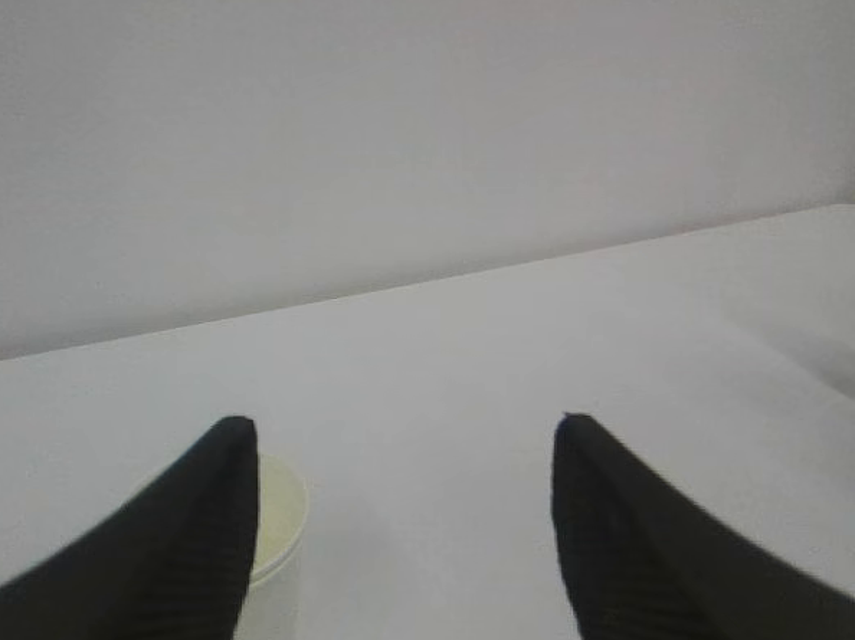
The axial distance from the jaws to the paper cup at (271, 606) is 9.1 cm.
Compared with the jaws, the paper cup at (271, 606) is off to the left.
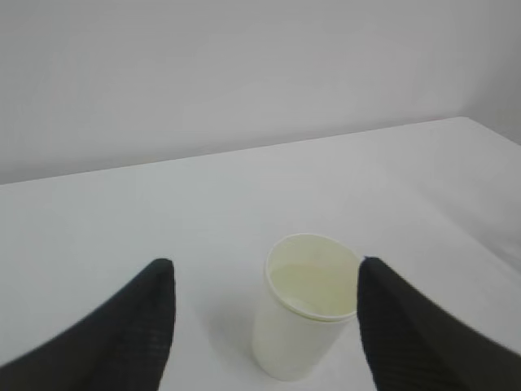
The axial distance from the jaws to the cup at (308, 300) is 16.7 cm.
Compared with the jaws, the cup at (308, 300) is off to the right.
